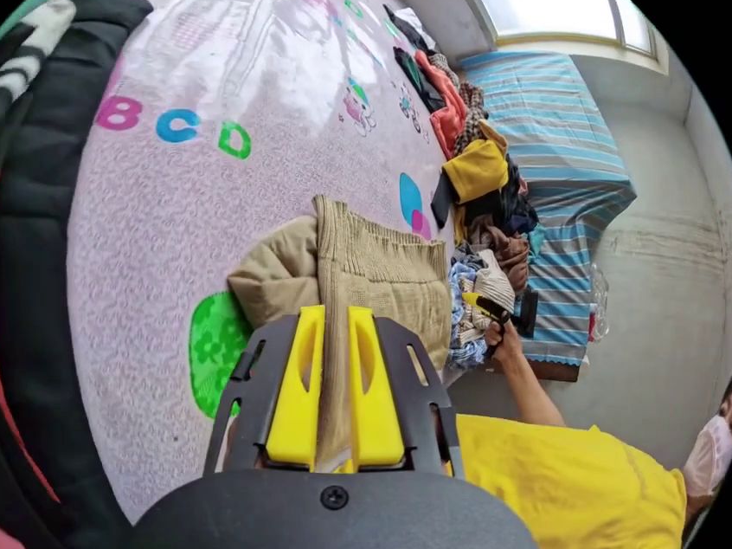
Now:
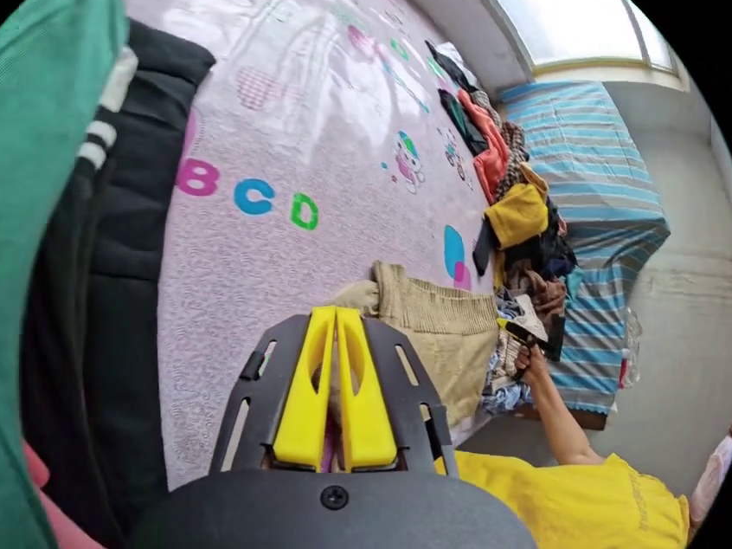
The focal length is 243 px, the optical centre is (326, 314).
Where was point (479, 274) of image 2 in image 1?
[439, 226]
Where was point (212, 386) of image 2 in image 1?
[130, 341]
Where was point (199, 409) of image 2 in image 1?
[119, 371]
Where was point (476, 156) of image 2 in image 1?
[432, 112]
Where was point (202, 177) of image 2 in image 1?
[125, 111]
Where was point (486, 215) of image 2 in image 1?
[444, 169]
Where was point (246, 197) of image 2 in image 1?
[169, 127]
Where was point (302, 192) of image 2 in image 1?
[233, 120]
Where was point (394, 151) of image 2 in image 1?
[343, 94]
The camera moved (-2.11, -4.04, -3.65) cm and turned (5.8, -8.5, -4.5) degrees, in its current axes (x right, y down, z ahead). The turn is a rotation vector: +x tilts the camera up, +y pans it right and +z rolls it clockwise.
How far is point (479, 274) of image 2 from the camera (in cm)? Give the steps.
Match in image 1: (439, 226)
Lens distortion: too large to triangulate
Depth by eye ≈ 64.6 cm
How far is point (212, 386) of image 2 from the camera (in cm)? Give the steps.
Match in image 1: (130, 341)
Lens distortion: too large to triangulate
Depth by eye ≈ 20.1 cm
